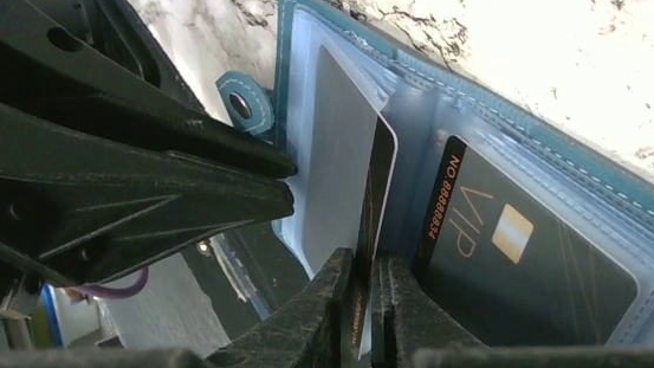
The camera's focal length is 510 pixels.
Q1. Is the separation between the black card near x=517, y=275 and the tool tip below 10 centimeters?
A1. yes

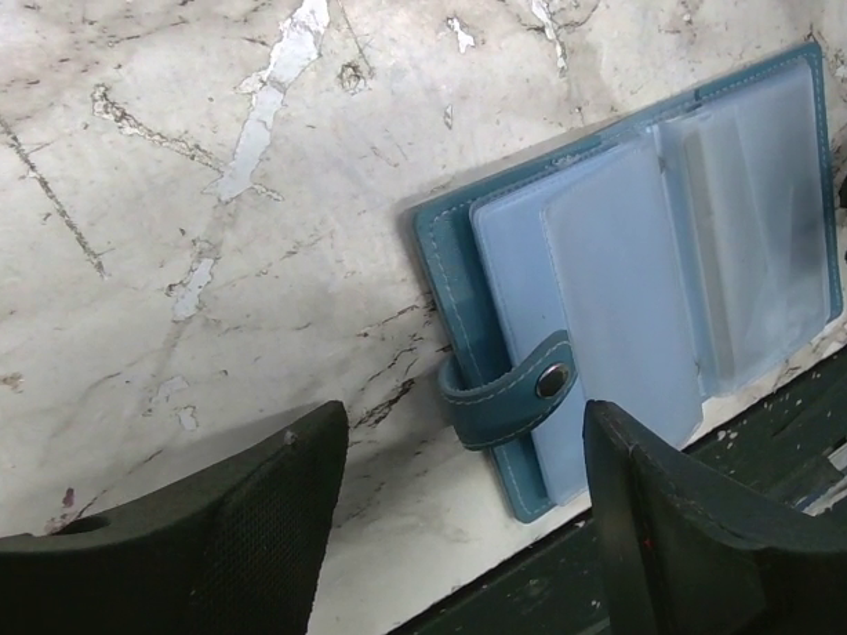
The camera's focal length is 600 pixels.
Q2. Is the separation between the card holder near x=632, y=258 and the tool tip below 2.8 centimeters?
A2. no

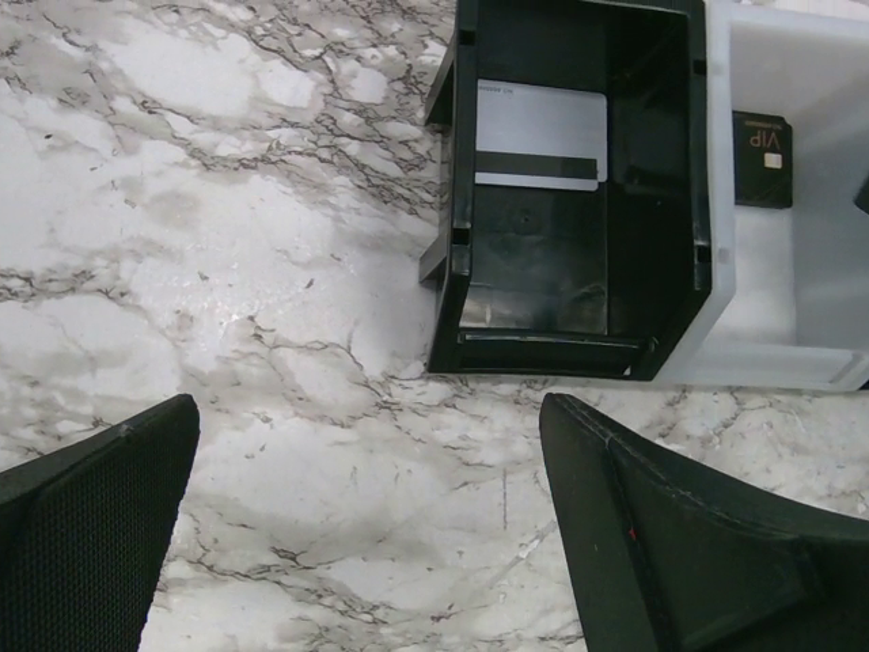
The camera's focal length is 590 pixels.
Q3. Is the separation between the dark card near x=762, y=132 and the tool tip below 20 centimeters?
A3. no

